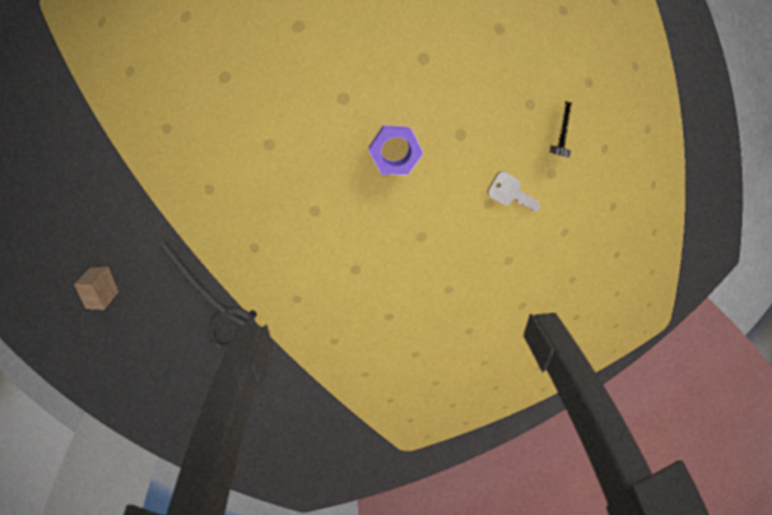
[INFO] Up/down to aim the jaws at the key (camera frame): up
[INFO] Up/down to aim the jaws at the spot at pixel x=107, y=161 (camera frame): up
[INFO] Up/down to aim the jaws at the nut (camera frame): up
